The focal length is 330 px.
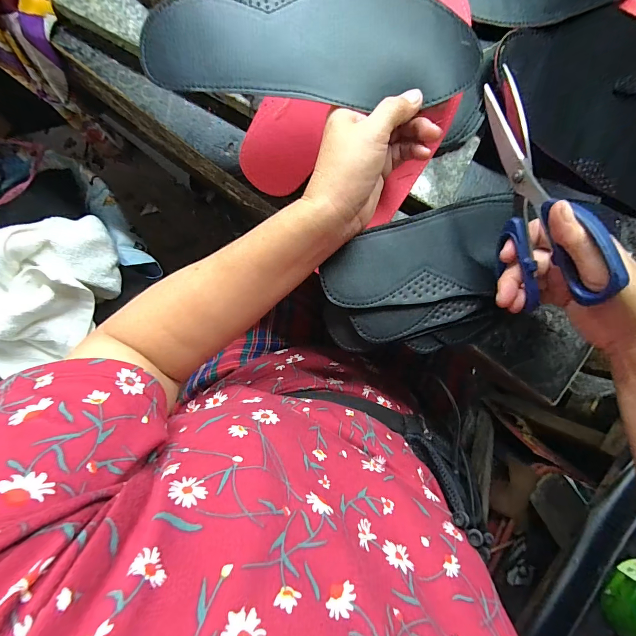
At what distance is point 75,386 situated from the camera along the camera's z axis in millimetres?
193

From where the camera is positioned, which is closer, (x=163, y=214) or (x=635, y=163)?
(x=635, y=163)

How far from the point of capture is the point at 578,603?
443mm

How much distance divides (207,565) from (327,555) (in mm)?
65

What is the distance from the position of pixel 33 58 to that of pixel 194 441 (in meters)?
0.407

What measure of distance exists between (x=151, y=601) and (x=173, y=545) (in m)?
0.022

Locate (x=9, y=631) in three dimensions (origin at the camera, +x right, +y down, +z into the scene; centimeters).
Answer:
(-9.6, 9.7, 10.9)

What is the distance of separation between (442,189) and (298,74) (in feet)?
0.549

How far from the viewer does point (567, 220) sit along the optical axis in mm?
207

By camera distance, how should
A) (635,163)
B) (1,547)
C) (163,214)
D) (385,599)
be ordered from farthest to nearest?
(163,214) > (635,163) > (385,599) > (1,547)

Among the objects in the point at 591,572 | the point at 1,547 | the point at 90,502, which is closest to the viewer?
the point at 1,547

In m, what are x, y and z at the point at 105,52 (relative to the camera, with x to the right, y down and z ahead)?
(-0.201, -0.253, 0.309)

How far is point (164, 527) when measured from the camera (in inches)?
6.13

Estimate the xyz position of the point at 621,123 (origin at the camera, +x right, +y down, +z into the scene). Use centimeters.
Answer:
(31.6, -20.3, 32.3)

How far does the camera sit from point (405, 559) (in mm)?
214

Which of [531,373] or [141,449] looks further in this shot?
[531,373]

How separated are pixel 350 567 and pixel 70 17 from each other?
49.5cm

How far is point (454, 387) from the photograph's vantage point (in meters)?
0.544

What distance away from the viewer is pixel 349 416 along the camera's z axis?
1.043 ft

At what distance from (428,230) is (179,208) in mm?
923

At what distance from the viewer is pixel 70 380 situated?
197 mm

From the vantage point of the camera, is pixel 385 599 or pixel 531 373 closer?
pixel 385 599

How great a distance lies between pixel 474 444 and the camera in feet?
3.126
